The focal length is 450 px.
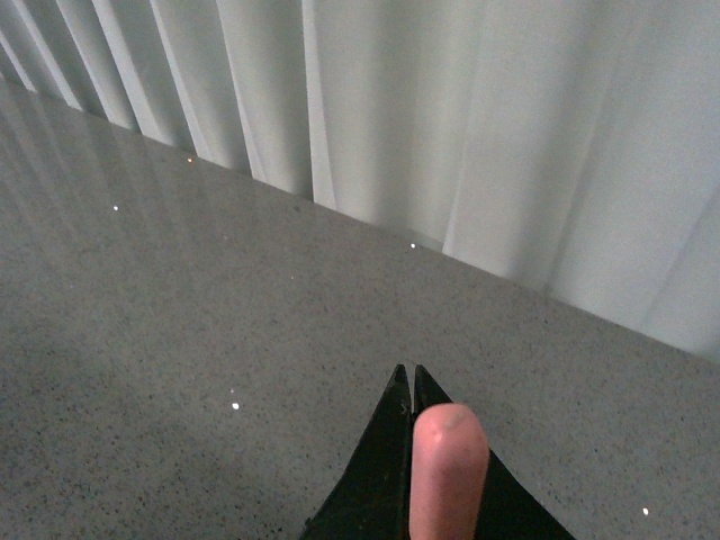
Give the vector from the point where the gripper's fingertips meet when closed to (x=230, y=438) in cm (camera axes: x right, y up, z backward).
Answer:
(-11.5, -11.1, -26.6)

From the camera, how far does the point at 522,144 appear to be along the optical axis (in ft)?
1.343

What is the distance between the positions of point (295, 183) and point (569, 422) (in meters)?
0.458

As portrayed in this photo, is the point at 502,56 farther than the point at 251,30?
No

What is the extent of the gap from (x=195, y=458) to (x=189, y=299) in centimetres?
18.9

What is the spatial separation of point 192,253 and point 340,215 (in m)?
0.195

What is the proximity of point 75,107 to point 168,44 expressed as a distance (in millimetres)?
466

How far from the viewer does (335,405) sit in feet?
1.271

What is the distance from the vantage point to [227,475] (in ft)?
1.125

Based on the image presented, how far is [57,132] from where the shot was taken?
33.09 inches

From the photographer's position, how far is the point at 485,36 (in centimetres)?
36.7

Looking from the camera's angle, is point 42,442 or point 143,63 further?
point 143,63

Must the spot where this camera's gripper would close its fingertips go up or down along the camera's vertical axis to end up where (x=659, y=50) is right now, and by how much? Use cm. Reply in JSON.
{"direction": "up", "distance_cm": 18.7}

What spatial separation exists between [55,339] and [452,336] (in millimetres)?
401

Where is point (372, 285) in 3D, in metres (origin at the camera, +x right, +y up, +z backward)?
(0.014, -0.010, -0.502)

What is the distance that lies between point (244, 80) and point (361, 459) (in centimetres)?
56.9

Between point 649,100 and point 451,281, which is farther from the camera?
point 451,281

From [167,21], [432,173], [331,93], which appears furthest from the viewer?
[167,21]

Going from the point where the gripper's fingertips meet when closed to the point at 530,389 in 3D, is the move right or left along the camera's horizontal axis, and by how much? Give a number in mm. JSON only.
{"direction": "right", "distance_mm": 142}

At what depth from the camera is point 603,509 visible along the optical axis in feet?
1.044

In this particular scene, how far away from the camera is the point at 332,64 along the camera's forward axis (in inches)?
18.54

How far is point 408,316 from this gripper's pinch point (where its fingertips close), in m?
0.367

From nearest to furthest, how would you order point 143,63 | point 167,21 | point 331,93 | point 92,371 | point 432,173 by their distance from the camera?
1. point 92,371
2. point 331,93
3. point 432,173
4. point 167,21
5. point 143,63

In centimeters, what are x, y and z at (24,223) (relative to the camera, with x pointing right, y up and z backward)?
(-46.4, 7.2, -61.1)

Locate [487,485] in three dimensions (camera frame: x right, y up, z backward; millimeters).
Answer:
(18, -30, -64)

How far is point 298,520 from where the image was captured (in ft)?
1.040

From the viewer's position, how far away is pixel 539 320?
456 mm
